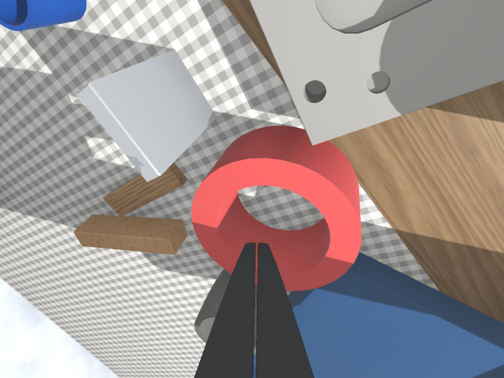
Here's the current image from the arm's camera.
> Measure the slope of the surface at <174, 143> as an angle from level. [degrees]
90 deg
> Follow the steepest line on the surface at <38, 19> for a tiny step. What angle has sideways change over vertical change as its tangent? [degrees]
1 deg
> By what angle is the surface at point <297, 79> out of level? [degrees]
0 deg
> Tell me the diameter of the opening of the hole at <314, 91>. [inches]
0.5 inches
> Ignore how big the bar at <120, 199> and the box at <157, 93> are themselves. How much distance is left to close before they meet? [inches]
1.9 inches
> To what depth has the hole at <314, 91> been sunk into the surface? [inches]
0.6 inches
